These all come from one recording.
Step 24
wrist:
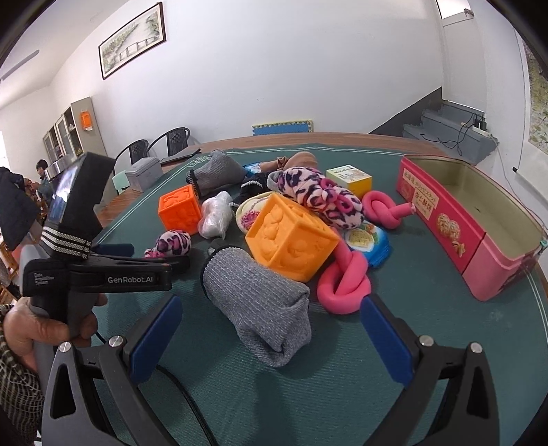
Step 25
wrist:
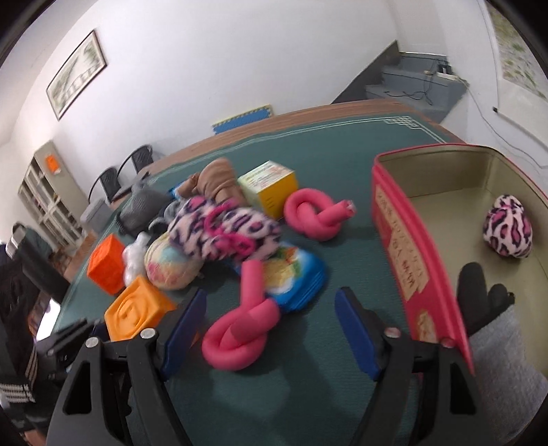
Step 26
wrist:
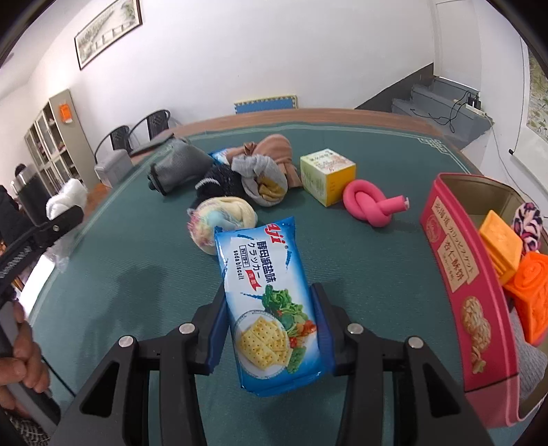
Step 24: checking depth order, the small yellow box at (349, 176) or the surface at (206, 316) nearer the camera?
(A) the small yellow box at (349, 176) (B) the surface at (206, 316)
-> B
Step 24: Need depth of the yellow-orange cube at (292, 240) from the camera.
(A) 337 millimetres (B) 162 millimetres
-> B
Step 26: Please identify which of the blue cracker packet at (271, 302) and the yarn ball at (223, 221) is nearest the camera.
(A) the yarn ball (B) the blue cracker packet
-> B
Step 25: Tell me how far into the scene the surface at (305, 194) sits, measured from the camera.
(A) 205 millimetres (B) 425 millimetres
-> A
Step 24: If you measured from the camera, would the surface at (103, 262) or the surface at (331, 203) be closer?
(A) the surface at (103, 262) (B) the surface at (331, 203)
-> A
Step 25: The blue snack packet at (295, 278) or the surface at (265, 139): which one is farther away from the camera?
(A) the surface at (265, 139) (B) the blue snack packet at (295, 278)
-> A
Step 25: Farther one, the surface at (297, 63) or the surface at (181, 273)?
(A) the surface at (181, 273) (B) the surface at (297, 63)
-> B
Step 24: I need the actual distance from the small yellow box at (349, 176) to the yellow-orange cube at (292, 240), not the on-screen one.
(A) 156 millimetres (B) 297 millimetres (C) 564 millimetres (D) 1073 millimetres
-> A
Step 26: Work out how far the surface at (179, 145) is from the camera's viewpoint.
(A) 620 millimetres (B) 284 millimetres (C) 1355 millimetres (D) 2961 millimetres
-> B
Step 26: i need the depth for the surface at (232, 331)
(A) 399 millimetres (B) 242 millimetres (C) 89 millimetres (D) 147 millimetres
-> C
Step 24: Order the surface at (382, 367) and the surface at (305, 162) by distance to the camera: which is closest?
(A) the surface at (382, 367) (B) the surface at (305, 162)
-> A
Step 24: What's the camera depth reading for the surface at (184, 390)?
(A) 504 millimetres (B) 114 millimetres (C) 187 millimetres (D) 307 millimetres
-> B
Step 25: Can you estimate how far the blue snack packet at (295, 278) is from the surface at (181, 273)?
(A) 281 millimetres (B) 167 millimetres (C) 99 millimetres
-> C
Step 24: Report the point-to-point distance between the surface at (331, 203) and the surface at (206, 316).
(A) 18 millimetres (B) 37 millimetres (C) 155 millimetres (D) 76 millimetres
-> C
